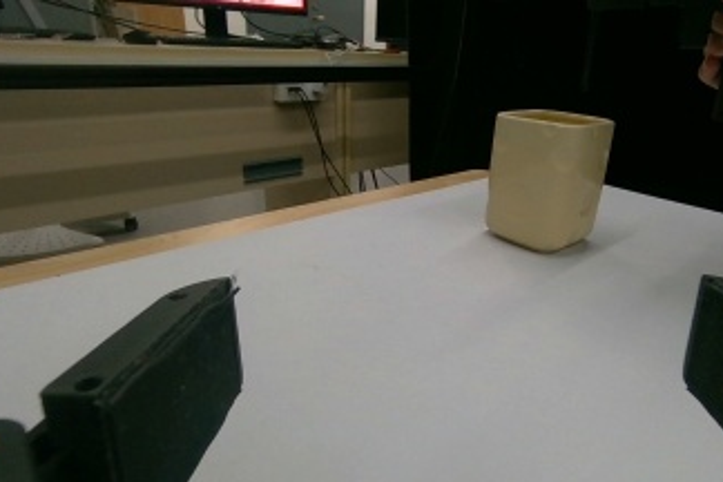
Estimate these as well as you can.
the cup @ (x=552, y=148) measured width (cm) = 10
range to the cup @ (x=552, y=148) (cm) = 38
